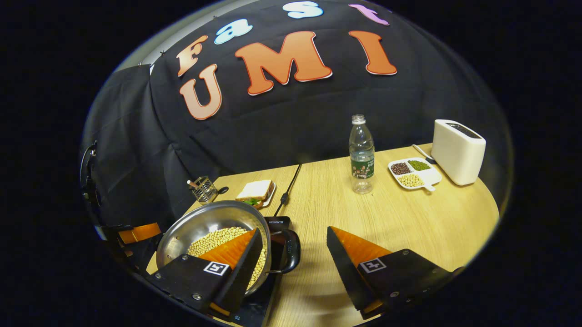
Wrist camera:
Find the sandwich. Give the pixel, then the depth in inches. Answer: (255, 191), 15.9 inches
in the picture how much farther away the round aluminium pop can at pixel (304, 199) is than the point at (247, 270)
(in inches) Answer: I can't see the round aluminium pop can here.
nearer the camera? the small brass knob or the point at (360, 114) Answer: The camera can't see the small brass knob from here.
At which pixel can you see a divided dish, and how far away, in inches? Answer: (413, 173), 12.4 inches
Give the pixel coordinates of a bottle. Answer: (361, 154)
